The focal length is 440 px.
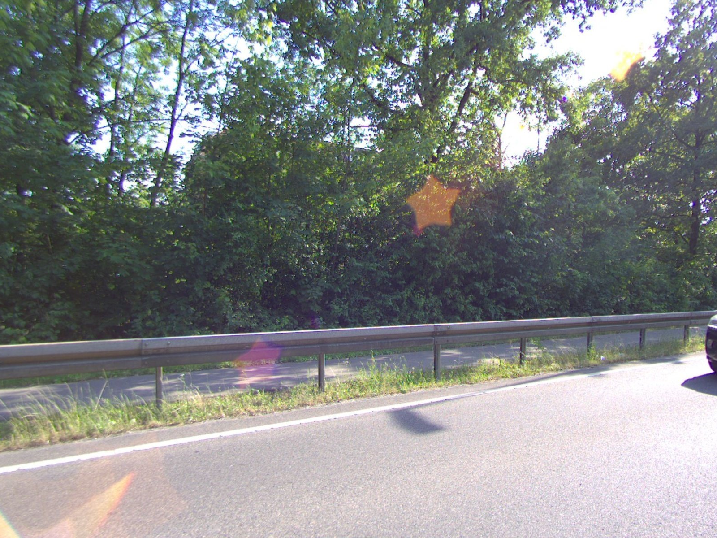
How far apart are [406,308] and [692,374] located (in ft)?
18.6

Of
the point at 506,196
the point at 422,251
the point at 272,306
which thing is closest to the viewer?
the point at 272,306

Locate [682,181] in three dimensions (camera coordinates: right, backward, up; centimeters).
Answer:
(1522, -2051, 396)

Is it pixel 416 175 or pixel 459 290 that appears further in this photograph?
pixel 459 290

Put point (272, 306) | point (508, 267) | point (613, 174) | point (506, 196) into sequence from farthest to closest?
point (613, 174), point (508, 267), point (506, 196), point (272, 306)

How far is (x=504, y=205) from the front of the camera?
12.5 metres

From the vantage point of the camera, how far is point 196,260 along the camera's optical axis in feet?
27.4

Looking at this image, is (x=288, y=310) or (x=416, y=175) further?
(x=416, y=175)

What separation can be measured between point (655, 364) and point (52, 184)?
35.9 feet

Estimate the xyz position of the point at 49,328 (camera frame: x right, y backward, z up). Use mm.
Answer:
(-4983, -7210, -923)

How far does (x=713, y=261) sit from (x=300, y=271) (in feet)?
63.4

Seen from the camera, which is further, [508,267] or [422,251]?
[508,267]

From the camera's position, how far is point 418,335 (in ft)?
21.6

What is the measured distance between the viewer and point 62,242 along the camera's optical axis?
33.2 ft

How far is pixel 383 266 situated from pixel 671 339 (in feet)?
22.5

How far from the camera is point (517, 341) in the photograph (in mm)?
10653

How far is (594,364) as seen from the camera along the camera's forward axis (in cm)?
759

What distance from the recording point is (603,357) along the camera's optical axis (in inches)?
322

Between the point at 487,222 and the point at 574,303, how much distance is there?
216 inches

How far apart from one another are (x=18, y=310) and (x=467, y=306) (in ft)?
31.1

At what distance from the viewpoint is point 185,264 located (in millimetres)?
8249

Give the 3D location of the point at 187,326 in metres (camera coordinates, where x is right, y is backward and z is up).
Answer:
(-3.19, -8.27, -1.03)

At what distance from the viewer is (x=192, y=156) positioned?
322 inches
